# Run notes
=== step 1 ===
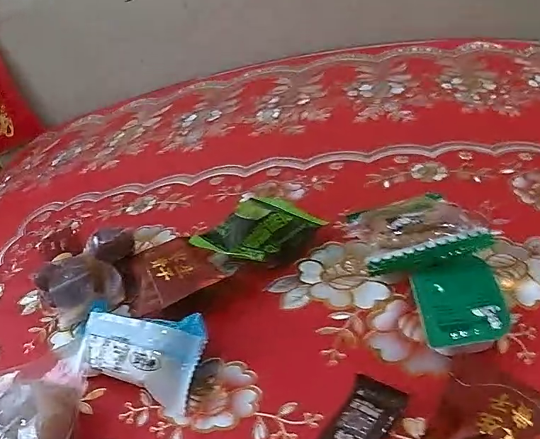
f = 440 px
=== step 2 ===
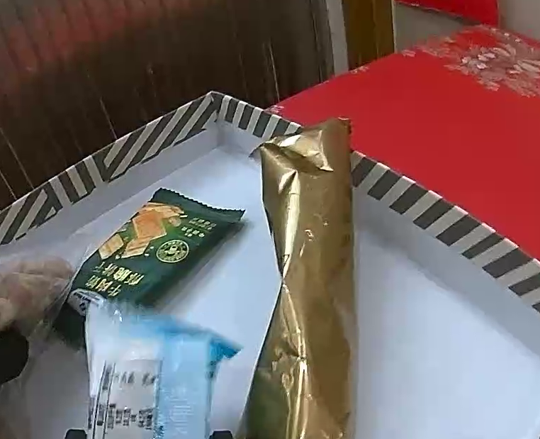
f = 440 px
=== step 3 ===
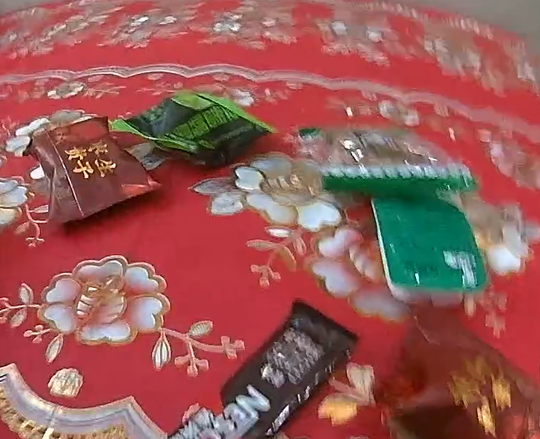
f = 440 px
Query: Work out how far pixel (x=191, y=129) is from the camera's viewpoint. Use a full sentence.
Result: In camera coordinates, pixel (x=191, y=129) has a depth of 20.9 centimetres.
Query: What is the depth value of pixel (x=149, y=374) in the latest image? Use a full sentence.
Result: The z-distance from the camera to pixel (x=149, y=374) in the latest image is 13.4 centimetres.
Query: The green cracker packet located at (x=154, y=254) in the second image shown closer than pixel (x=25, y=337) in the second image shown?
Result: no
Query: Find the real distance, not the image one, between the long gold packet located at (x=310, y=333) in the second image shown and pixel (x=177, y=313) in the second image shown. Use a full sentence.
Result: The long gold packet located at (x=310, y=333) in the second image shown and pixel (x=177, y=313) in the second image shown sit about 7.4 centimetres from each other.
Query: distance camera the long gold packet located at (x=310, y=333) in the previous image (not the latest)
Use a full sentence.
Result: As far as I can tell, the long gold packet located at (x=310, y=333) in the previous image (not the latest) is 11.4 centimetres from the camera.
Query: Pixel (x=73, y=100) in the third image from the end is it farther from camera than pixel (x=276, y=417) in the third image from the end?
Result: yes
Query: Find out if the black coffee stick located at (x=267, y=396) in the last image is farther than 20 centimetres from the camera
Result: no
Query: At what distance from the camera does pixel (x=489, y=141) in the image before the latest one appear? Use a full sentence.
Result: Pixel (x=489, y=141) in the image before the latest one appears at a camera distance of 26.6 centimetres.
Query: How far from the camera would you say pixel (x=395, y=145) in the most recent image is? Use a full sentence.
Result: The distance from the camera to pixel (x=395, y=145) in the most recent image is 18.1 centimetres.
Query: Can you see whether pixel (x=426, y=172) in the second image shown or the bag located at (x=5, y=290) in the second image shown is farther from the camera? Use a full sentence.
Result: Of pixel (x=426, y=172) in the second image shown and the bag located at (x=5, y=290) in the second image shown, the one sitting further away is pixel (x=426, y=172) in the second image shown.
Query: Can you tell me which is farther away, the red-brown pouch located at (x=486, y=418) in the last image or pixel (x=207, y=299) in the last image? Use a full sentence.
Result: Of the red-brown pouch located at (x=486, y=418) in the last image and pixel (x=207, y=299) in the last image, the more distant from the viewpoint is pixel (x=207, y=299) in the last image.
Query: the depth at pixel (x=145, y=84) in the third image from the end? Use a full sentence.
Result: From where the picture was taken, pixel (x=145, y=84) in the third image from the end is about 66.9 centimetres away.
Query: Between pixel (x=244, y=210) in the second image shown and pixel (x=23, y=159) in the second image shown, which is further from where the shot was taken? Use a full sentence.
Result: Seen from the camera, of pixel (x=23, y=159) in the second image shown and pixel (x=244, y=210) in the second image shown the further one is pixel (x=23, y=159) in the second image shown.
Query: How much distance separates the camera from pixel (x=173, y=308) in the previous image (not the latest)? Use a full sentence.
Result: The camera sees pixel (x=173, y=308) in the previous image (not the latest) at a depth of 17.1 centimetres.
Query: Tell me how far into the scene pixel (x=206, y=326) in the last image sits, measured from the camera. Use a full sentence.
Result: The image puts pixel (x=206, y=326) in the last image at a depth of 14.9 centimetres.
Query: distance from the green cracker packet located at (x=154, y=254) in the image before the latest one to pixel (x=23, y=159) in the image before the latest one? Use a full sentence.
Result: The green cracker packet located at (x=154, y=254) in the image before the latest one and pixel (x=23, y=159) in the image before the latest one sit about 29.7 centimetres from each other.
